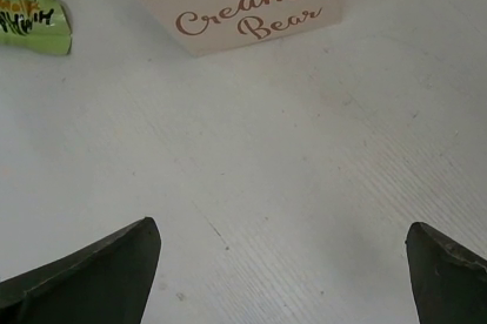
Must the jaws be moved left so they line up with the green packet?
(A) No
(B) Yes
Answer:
(B) Yes
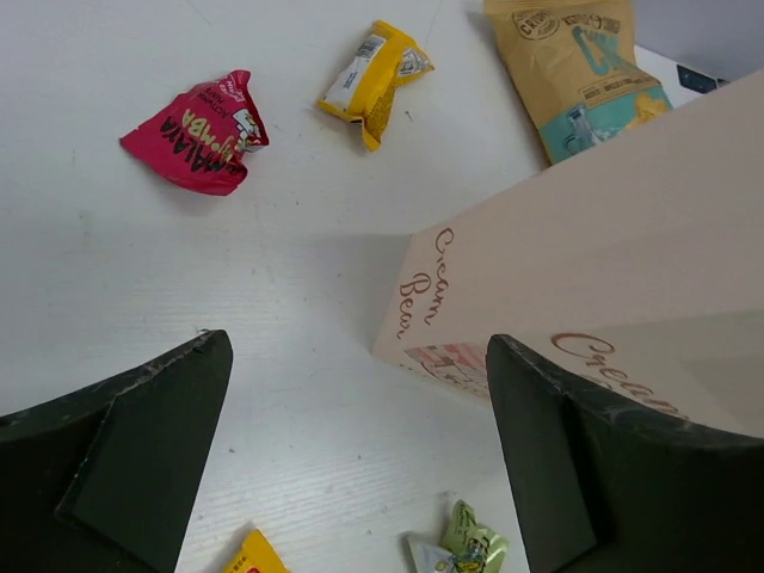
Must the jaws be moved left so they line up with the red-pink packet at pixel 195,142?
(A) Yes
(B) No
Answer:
(A) Yes
